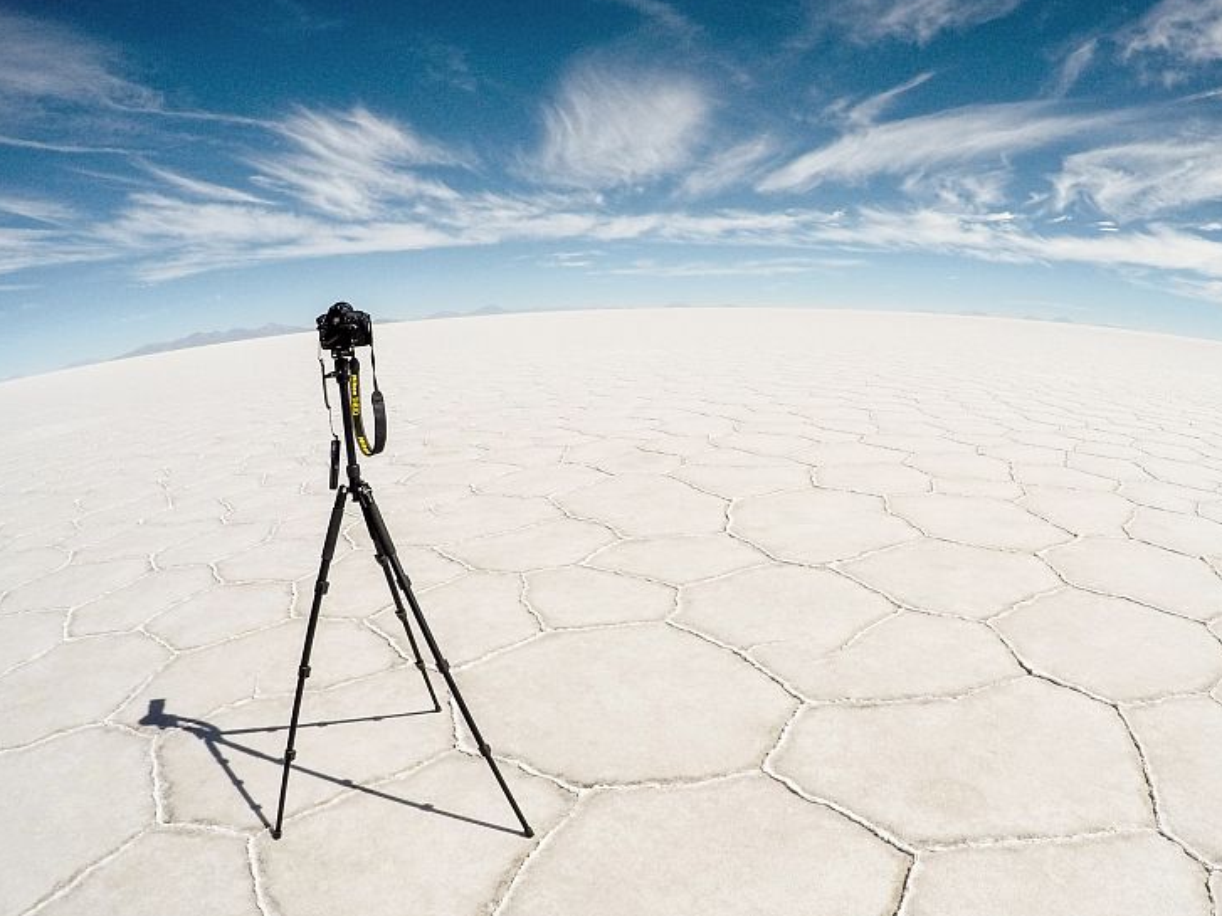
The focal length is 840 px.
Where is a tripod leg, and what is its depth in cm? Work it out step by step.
Pixel: (310, 647)
Edges: (273, 836), (343, 486)
Size in the image = √((343 - 273)² + (836 - 486)²) = 357 px
True size ≈ 106.0 cm
Distance from the camera = focal length × true size / size in the image = 840 × 106.0 / 357 = 249.4 cm
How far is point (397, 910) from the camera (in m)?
2.325
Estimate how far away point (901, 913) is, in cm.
231.0
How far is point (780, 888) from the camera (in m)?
2.386
